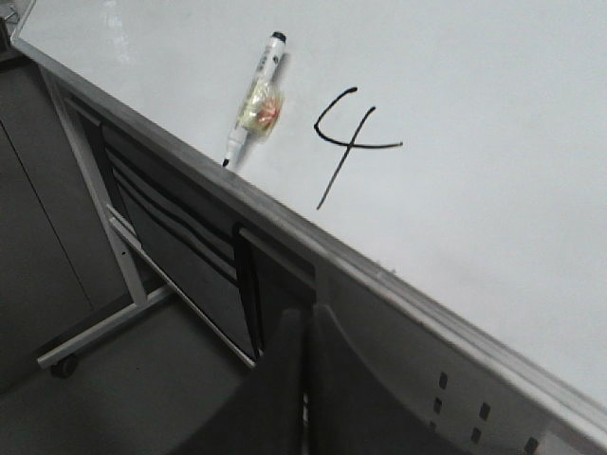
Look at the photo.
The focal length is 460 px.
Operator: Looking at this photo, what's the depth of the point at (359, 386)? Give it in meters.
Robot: ~0.078 m
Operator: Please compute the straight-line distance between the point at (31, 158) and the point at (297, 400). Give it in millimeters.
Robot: ~1095 mm
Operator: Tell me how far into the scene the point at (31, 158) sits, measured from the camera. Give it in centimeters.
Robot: ~99.1 cm
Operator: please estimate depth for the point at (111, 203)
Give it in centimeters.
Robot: ~111.0 cm
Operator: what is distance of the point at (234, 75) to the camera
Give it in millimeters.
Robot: ~465 mm
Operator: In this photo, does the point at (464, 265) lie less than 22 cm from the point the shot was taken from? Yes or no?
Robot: no
